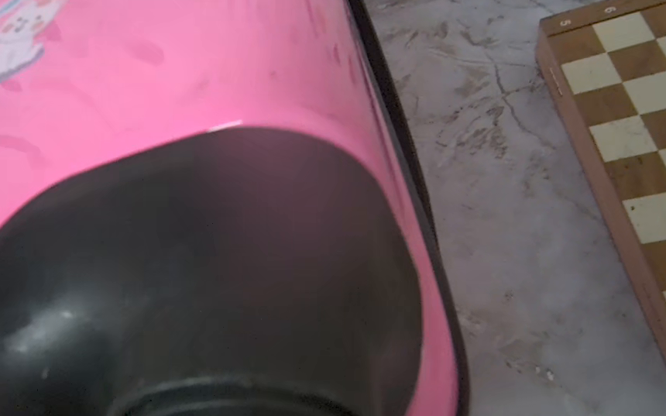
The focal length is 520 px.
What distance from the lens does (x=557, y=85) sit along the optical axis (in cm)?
38.0

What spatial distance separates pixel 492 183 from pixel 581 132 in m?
0.054

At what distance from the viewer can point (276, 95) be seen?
116 millimetres

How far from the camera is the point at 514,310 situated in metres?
0.317

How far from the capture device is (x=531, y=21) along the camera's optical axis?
0.445m

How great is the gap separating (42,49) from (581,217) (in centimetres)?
30.4

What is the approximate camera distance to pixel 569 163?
36.6 cm

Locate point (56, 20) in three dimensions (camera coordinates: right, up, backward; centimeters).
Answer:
(-9.0, 5.6, -16.2)

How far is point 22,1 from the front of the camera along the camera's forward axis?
178mm

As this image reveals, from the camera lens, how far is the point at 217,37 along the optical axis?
132 millimetres

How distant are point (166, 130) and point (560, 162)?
1.014ft

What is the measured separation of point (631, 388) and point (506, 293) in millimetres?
73

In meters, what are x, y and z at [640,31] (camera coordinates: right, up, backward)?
(0.180, 0.096, -0.372)

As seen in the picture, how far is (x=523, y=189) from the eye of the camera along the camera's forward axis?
363mm

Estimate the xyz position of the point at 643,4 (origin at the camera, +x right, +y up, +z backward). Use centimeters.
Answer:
(18.6, 11.4, -38.4)

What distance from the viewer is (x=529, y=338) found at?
306 millimetres
